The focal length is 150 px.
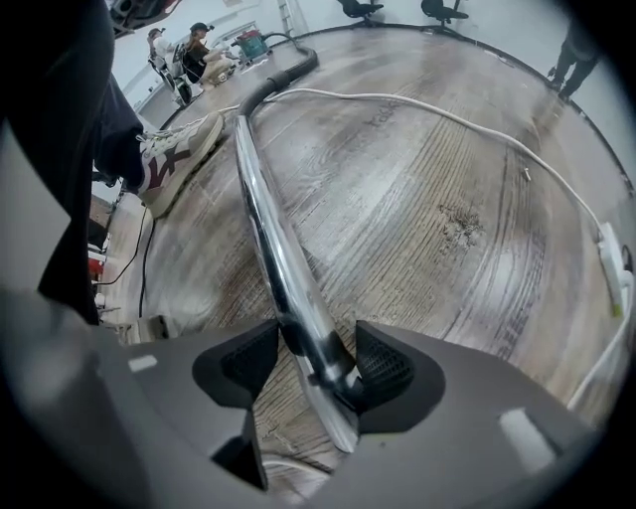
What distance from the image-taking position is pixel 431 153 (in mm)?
124

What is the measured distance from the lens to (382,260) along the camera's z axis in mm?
116

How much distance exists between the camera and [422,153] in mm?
128

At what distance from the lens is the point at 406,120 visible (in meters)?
0.141

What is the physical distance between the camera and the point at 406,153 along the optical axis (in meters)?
0.131

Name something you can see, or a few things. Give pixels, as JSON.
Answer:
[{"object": "chrome wand", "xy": [263, 198]}]

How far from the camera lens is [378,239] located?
4.72 inches
